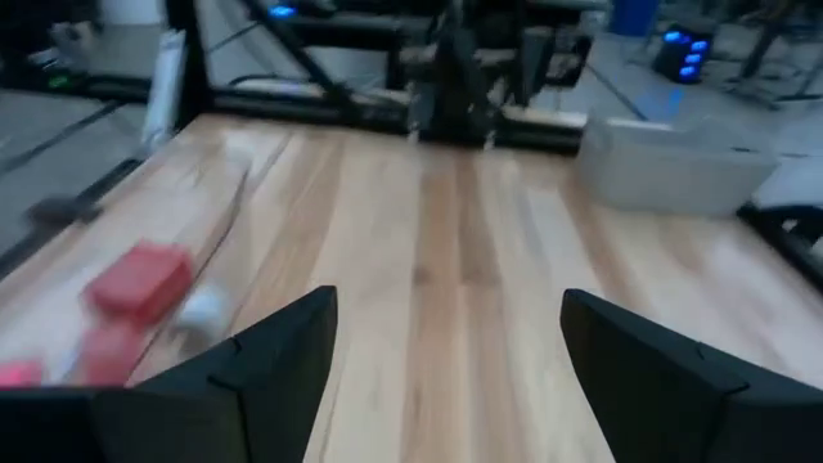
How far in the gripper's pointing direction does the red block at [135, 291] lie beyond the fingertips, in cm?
15.7 cm
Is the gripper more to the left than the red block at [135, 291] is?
no
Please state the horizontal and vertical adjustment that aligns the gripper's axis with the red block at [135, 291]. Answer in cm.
left: 20.1 cm, down: 8.1 cm
